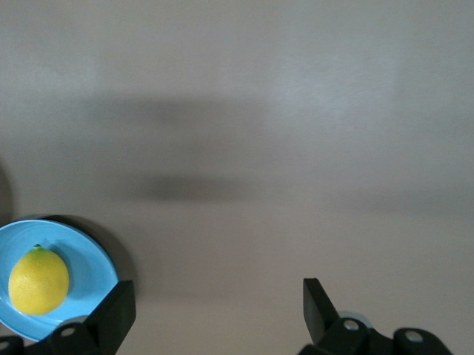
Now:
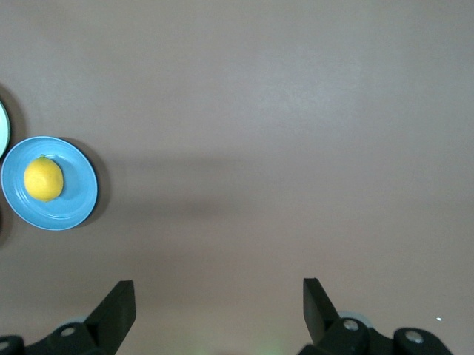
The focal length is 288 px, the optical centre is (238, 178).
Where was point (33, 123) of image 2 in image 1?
[22, 191]
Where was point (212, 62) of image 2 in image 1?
[308, 117]
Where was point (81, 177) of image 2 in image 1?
[95, 271]
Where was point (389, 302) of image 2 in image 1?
out of view
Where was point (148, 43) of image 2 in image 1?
[206, 81]
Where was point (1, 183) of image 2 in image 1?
out of view
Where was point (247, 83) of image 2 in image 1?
[359, 152]
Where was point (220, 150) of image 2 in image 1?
[304, 245]
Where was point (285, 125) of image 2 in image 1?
[407, 215]
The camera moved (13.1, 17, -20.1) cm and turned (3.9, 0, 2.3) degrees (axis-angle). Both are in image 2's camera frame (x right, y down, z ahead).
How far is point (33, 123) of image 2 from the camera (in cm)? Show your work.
In image 1: (22, 191)
Lens distortion: small
With the camera's turn undone = (22, 191) rotated by (-3.9, 0, -2.3) degrees = (22, 219)
Disparity in y = 219 - 123 = 96 px
Pixels from centre = 219 - 178 = 41 px
Depth = (focal length · move down - pixels from centre · move ahead) / disparity = (288 · 17 - 41 · (-20.1)) / 96 = (4896 - (-824.1)) / 96 = 5720.1 / 96 = 59.6 cm
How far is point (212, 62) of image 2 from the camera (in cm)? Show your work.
In image 1: (308, 117)
Lens distortion: small
With the camera's turn undone = (308, 117) rotated by (-3.9, 0, -2.3) degrees = (305, 135)
Disparity in x = 305 - 212 = 93 px
Pixels from centre = 305 - 238 = 67 px
Depth = (focal length · move right - pixels from centre · move ahead) / disparity = (288 · 13.1 - 67 · (-20.1)) / 93 = (3772.8 - (-1346.7)) / 93 = 5119.5 / 93 = 55.0 cm
